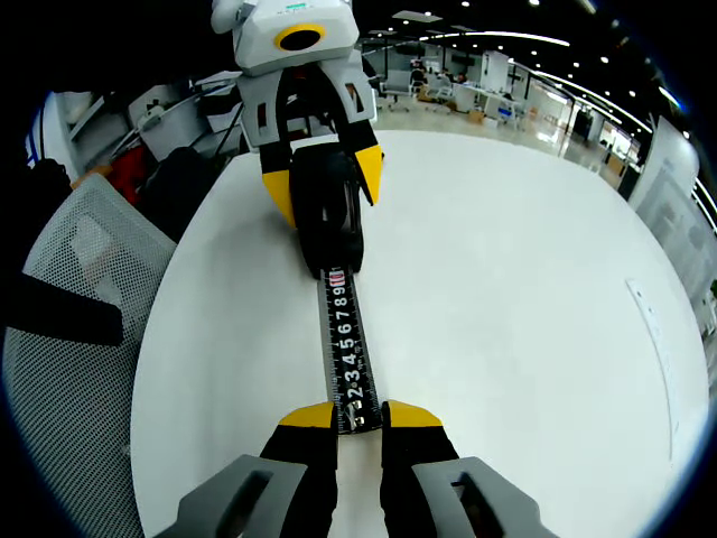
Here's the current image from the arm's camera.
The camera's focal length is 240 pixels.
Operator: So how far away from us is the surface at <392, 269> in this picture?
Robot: 18.9 centimetres
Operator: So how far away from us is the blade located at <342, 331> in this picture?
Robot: 14.6 centimetres
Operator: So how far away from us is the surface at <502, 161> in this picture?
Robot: 33.7 centimetres
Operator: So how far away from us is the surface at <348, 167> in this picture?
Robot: 15.1 centimetres
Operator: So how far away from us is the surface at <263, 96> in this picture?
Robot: 11.9 centimetres
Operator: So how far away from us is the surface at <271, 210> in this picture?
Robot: 25.6 centimetres
